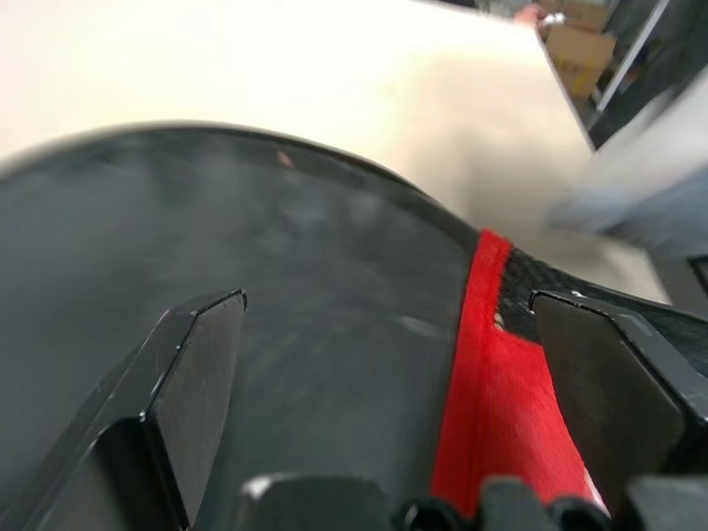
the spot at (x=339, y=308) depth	156mm.
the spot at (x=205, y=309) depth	81mm.
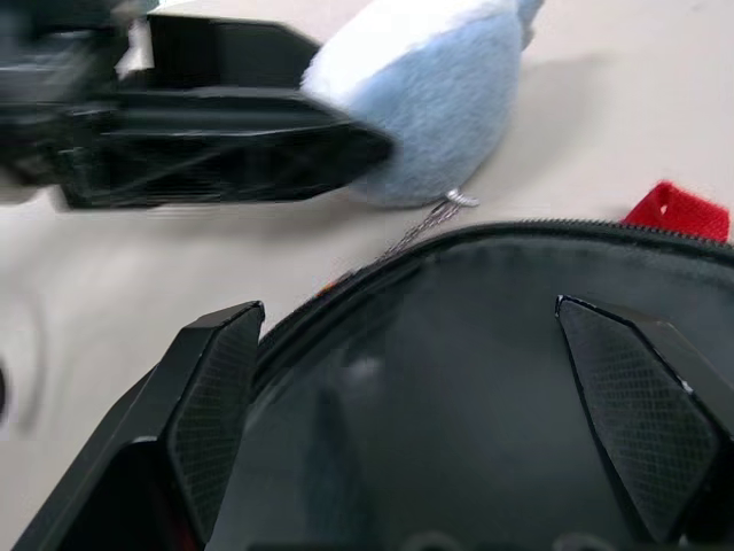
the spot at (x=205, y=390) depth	69mm.
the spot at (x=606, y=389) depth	84mm.
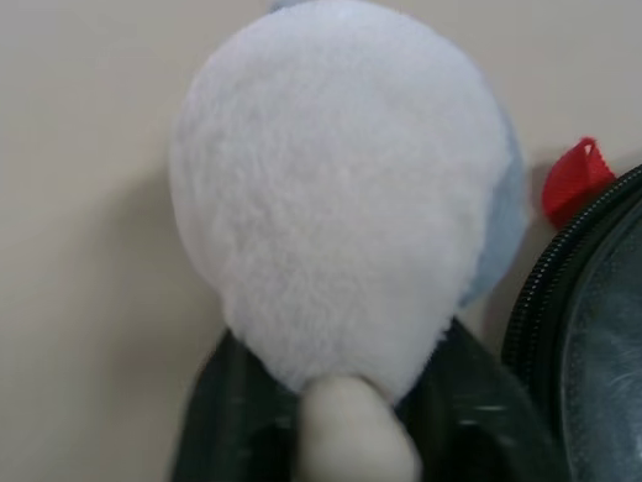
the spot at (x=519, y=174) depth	80mm.
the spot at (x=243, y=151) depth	68mm.
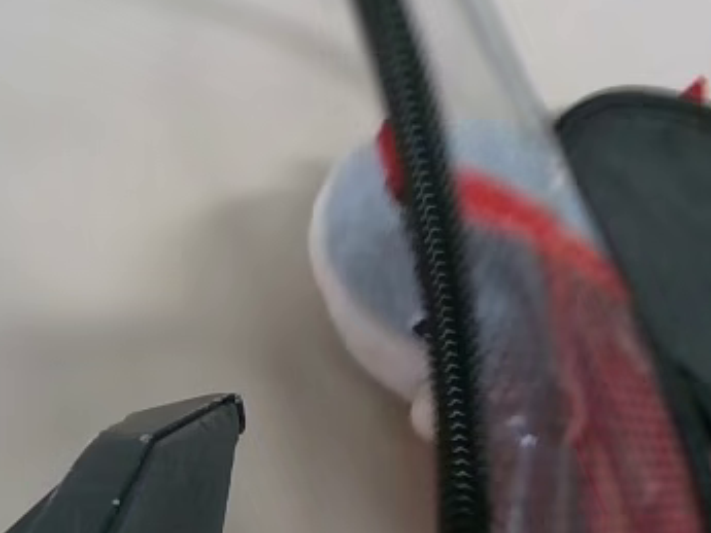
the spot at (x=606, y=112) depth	313mm.
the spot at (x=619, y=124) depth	311mm.
